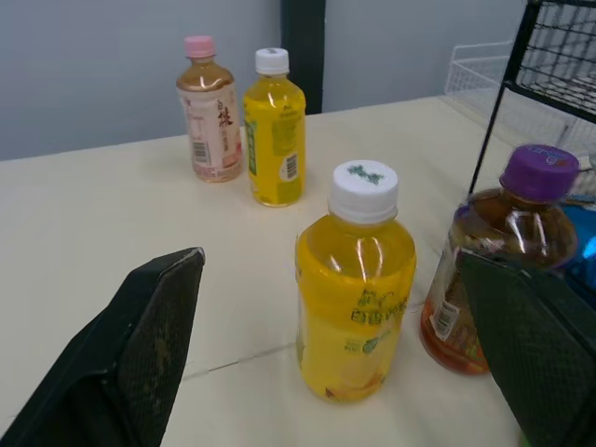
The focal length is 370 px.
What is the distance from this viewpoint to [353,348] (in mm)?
191

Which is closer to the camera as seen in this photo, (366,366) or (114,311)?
(114,311)

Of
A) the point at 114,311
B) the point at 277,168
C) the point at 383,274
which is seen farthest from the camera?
the point at 277,168

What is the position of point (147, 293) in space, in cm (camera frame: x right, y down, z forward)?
(-2.9, 1.3, 7.0)

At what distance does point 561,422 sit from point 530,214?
144 mm

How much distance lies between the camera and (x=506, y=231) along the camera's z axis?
18.6 centimetres

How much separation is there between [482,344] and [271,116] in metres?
0.29

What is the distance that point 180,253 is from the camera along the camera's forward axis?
9.3 centimetres

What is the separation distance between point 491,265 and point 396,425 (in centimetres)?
18.2

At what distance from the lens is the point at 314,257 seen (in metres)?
0.17

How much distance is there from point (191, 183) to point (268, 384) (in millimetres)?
275

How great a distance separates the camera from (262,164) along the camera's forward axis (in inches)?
14.68

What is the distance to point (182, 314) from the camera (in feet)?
0.27

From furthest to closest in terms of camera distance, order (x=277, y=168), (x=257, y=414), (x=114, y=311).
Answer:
(x=277, y=168), (x=257, y=414), (x=114, y=311)

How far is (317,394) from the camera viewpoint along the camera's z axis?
9.51 inches

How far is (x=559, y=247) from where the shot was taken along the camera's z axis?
182mm

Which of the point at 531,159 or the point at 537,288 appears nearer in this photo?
the point at 537,288

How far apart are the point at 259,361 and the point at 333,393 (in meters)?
0.06

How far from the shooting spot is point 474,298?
0.09 metres

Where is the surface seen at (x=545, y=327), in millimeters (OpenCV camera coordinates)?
(45, 19, 67)

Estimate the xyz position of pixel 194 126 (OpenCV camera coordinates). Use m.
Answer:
(-0.116, -0.108, 0.402)

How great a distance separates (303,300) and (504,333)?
0.12 m

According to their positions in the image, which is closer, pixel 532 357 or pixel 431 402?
pixel 532 357
